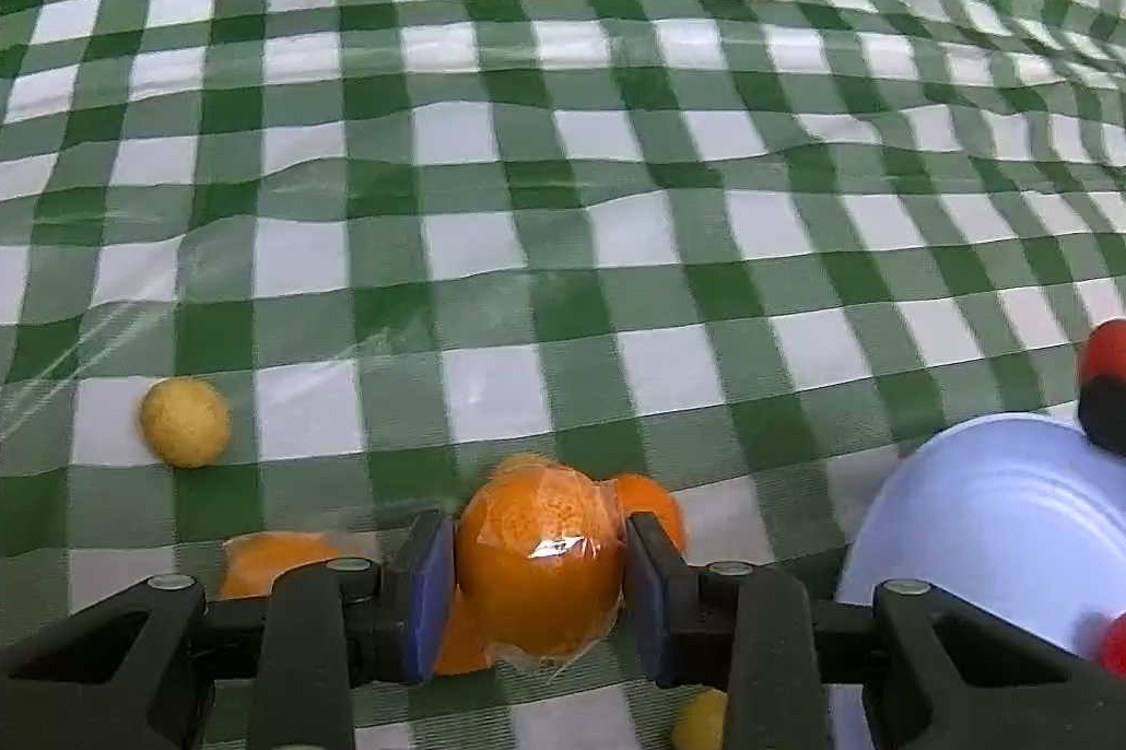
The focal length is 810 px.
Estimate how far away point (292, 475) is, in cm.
23.3
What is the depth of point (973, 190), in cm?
36.0
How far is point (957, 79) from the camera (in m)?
0.403
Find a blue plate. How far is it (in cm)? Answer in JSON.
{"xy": [982, 535], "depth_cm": 25.0}
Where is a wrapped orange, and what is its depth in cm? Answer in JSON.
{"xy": [541, 567], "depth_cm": 13.4}
